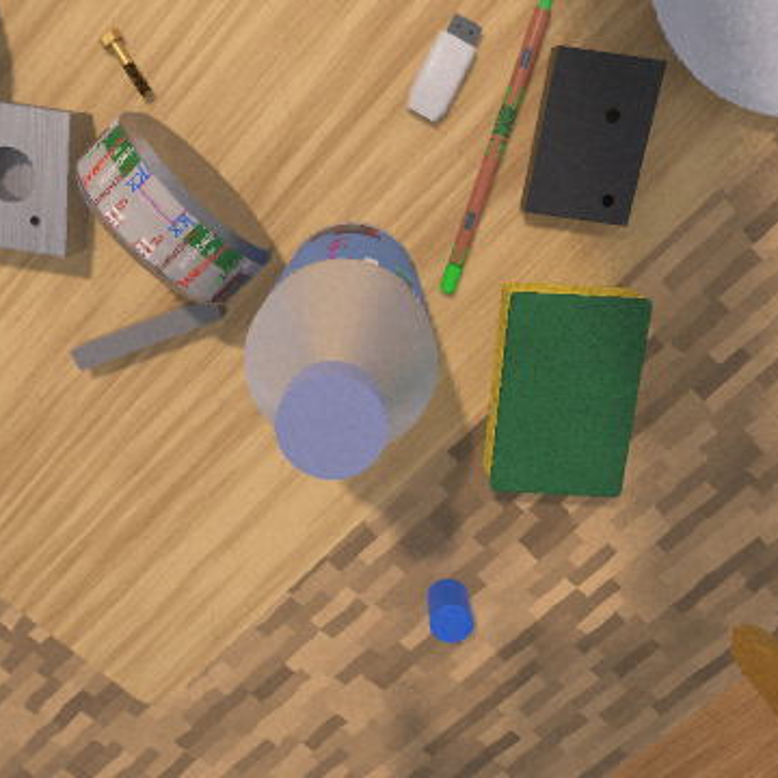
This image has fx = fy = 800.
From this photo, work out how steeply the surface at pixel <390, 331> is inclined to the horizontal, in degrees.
63°
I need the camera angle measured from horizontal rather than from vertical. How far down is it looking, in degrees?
72°
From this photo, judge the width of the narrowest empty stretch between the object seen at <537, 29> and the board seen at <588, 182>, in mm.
6 millimetres
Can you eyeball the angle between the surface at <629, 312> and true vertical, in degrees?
88°
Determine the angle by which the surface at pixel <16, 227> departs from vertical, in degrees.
90°
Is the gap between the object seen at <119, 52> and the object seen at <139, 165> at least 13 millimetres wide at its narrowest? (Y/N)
Y
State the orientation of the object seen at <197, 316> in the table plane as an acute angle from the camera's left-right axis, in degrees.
20°
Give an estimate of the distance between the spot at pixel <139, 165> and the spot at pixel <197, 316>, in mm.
99 millimetres
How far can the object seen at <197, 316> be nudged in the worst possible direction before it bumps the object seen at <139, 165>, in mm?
10 millimetres
